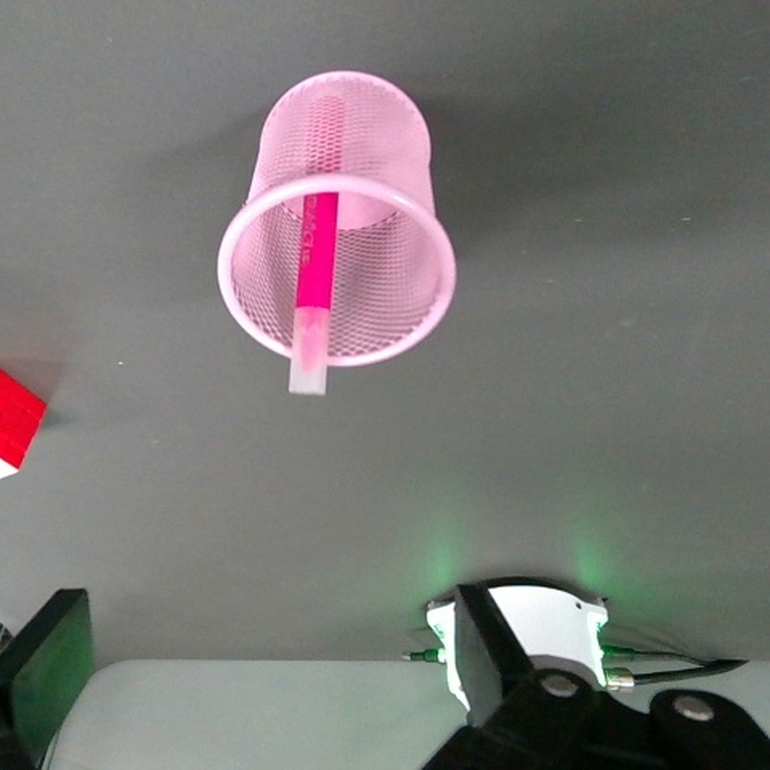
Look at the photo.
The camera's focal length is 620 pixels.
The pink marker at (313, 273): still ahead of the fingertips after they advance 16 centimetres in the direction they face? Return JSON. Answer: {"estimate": false}
